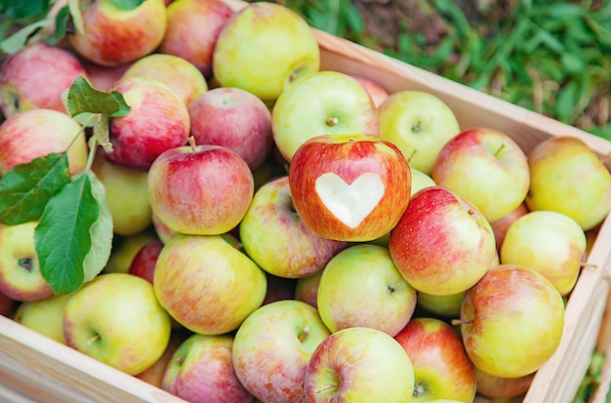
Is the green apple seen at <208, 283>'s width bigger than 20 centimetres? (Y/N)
N
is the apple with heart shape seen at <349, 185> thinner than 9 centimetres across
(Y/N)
Y
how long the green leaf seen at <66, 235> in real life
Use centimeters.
approx. 8 centimetres
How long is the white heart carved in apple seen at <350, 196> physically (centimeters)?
approx. 4 centimetres
